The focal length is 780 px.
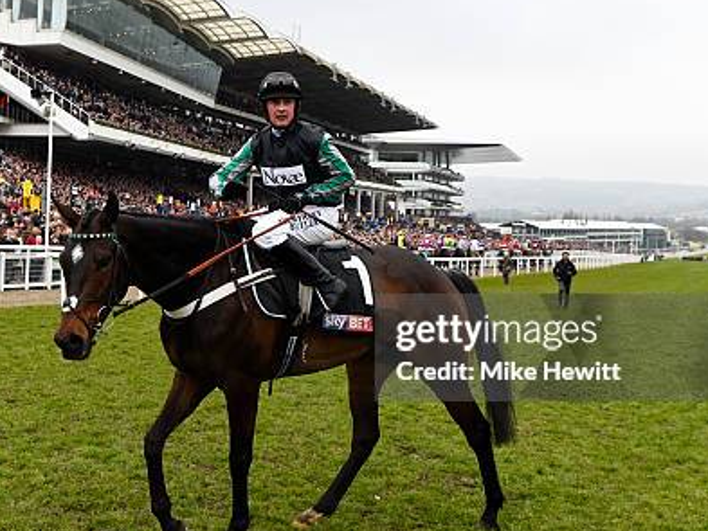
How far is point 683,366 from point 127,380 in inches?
299

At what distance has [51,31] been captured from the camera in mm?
33716

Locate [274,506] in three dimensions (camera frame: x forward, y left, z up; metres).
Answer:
(4.88, 0.50, -1.50)

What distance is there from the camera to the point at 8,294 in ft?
51.6

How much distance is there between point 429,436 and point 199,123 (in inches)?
1748

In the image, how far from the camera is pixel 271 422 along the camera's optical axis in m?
6.97

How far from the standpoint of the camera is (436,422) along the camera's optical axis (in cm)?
738

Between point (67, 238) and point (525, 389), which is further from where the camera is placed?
point (525, 389)

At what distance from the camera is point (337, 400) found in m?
8.08

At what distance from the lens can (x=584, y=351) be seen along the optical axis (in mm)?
12962

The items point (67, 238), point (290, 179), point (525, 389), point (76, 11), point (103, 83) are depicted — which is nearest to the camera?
point (67, 238)

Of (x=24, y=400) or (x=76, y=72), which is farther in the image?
(x=76, y=72)

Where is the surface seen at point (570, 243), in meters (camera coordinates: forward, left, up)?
(66.19, -17.69, 1.85)

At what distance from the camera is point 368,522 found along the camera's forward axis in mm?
4742

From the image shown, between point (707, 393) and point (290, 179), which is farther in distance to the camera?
point (707, 393)

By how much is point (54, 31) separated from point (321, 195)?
3360 cm

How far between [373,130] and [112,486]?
68.5 metres

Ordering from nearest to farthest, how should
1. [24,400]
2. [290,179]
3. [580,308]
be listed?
1. [290,179]
2. [24,400]
3. [580,308]

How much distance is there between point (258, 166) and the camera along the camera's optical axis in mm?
4783

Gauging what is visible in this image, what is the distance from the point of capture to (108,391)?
768 centimetres

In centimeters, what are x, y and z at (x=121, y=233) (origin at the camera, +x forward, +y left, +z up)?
(418, 128, 18)

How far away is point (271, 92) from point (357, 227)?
35.9 meters

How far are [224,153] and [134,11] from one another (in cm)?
1029
